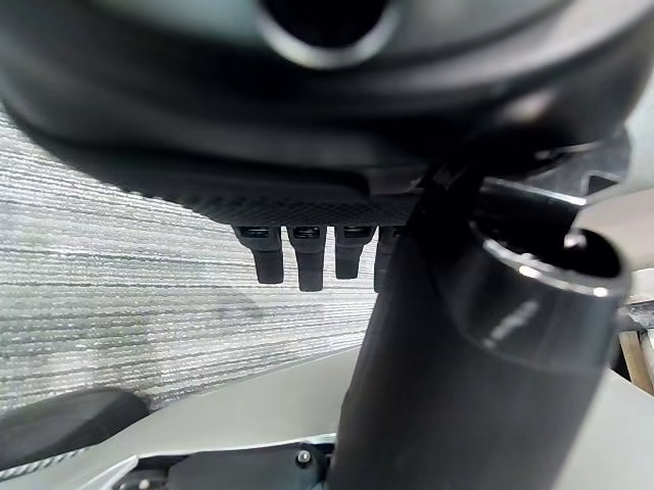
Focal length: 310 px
Q1. I want to know how far the spot at 378,210 is from the camera.
A: 15.7 centimetres
B: 7.7 centimetres
C: 32.0 centimetres
A1. B

Q2. How much distance lies between the spot at 177,442 and the spot at 300,95, point to point?
A: 32.1 centimetres
B: 16.0 centimetres
A2. B

Q3. Could you tell me how far apart the spot at 262,455 and the spot at 367,334 really are?
A: 9.7 centimetres
B: 5.4 centimetres
C: 17.5 centimetres
D: 31.6 centimetres
A3. A

